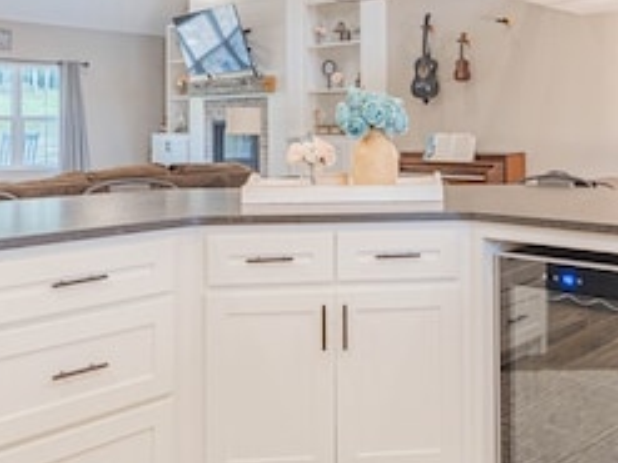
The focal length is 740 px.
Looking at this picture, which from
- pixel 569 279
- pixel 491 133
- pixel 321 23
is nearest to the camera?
pixel 569 279

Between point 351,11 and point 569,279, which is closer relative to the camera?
point 569,279

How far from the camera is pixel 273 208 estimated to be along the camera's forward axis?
2.41 meters

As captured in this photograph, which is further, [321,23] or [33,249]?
[321,23]

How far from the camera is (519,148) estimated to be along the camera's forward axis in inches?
284

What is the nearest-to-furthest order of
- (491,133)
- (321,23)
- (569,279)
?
(569,279), (491,133), (321,23)

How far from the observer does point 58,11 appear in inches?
405

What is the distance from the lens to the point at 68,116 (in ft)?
35.4

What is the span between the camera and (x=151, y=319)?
2.32 meters

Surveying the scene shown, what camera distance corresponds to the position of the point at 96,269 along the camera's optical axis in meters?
2.20

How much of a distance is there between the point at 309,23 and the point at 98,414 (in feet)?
23.6

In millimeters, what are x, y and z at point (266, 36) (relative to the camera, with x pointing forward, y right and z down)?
(9017, -485, -2394)

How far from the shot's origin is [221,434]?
8.12ft

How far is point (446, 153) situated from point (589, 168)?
1.39m

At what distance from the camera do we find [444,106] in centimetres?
789

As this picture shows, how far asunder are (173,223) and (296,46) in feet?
22.2

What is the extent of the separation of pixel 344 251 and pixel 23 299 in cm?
86

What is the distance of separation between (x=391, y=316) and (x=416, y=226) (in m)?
0.29

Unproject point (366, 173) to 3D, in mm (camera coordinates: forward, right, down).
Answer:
(2568, 209, -205)

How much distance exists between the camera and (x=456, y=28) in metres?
7.68

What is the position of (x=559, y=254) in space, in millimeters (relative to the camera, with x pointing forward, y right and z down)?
(2122, 744, 69)

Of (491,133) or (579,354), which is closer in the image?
(579,354)

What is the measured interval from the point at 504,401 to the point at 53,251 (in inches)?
53.8
